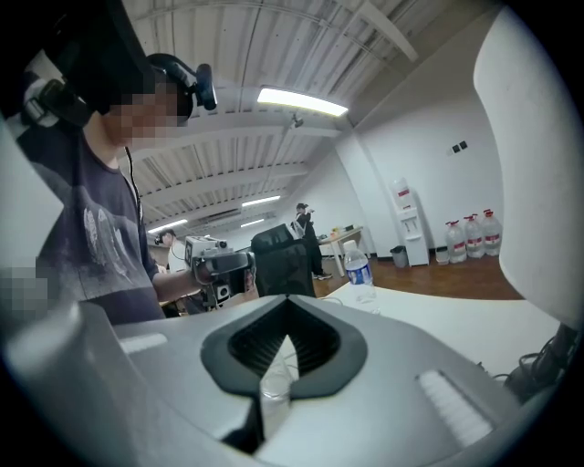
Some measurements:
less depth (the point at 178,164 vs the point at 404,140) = the point at 404,140
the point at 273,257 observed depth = 1.02 m
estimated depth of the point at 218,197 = 4.01 m
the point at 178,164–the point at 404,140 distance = 3.91 m
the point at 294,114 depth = 1.54 m
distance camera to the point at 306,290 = 0.90 m
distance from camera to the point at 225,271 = 0.22 m
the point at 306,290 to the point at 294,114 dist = 2.07 m
